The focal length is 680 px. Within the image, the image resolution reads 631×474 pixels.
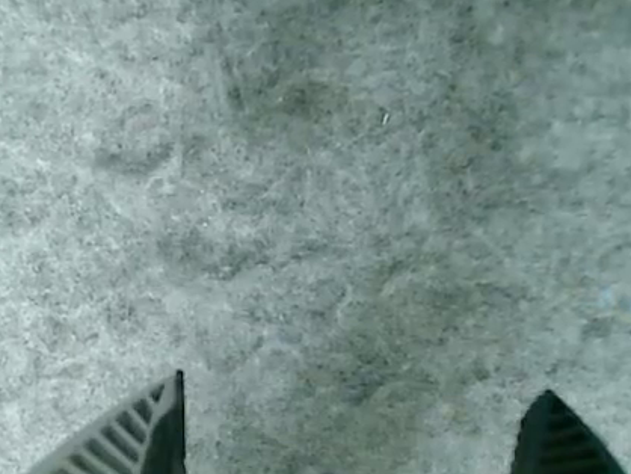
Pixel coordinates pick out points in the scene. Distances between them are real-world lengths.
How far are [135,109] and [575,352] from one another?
13.3 centimetres

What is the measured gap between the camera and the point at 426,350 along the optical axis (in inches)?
7.12

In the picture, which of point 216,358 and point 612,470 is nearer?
point 612,470

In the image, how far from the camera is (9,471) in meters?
0.187

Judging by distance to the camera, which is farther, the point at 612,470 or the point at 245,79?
the point at 245,79

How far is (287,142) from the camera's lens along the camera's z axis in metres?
0.151

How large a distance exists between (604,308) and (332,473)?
0.085 meters

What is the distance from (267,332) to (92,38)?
3.21 inches

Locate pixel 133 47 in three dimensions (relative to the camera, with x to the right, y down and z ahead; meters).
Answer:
(-0.036, -0.038, 0.136)

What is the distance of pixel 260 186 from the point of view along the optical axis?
0.514 ft

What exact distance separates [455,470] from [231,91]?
0.413 ft

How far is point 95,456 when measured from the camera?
0.324ft

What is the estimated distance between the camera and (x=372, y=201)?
0.527ft

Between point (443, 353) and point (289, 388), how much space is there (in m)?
0.041

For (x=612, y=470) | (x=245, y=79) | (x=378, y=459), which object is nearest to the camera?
(x=612, y=470)

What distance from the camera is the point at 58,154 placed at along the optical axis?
0.149 metres

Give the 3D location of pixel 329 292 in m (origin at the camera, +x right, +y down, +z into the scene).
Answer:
(0.004, 0.014, 0.170)

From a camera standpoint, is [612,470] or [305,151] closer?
[612,470]

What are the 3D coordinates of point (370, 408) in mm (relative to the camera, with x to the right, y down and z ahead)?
(15, 47, 188)

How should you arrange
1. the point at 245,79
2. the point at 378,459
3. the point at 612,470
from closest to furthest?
the point at 612,470 → the point at 245,79 → the point at 378,459

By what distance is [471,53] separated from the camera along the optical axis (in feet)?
0.470

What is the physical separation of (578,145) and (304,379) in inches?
3.37

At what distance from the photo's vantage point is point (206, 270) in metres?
0.165
